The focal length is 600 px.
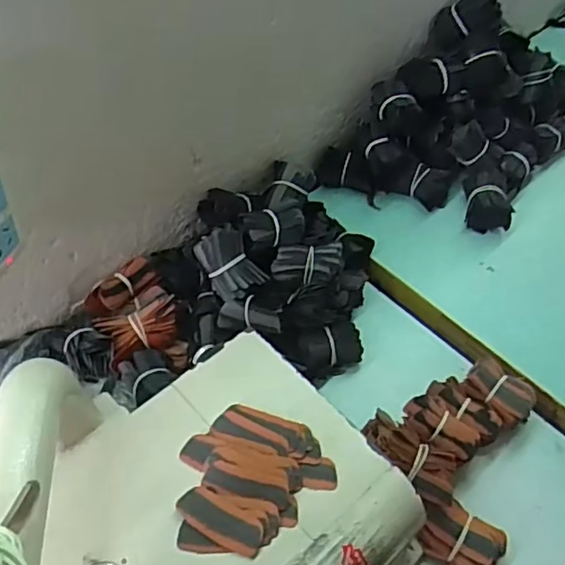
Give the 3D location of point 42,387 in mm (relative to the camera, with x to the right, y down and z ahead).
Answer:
(-156, 68, 389)

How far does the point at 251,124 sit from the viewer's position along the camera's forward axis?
686mm

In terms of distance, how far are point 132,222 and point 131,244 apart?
0.03m

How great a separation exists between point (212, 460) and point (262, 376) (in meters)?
0.09

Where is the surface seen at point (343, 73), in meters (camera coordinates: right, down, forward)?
(0.076, -0.260, 0.747)

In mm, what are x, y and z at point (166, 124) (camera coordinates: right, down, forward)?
(-116, -159, 601)

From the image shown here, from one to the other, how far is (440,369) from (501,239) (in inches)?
8.73

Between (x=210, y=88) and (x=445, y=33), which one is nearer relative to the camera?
(x=210, y=88)

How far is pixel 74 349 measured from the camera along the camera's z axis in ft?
2.00

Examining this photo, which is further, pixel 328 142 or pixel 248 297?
pixel 328 142

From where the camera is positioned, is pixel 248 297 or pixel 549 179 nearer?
pixel 248 297

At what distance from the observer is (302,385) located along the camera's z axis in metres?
0.52

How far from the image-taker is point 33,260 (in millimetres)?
578

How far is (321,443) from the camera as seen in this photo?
491 millimetres

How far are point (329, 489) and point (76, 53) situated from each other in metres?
0.40

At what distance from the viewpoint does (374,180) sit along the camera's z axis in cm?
80.1

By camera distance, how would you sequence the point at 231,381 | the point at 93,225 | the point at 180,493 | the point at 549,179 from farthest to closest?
the point at 549,179 > the point at 93,225 > the point at 231,381 > the point at 180,493

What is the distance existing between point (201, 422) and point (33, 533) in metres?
0.18

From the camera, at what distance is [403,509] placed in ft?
1.52

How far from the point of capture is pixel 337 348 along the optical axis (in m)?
0.66

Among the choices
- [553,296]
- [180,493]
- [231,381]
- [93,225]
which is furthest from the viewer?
[553,296]

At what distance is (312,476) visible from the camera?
0.47m

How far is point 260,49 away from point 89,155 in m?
0.21
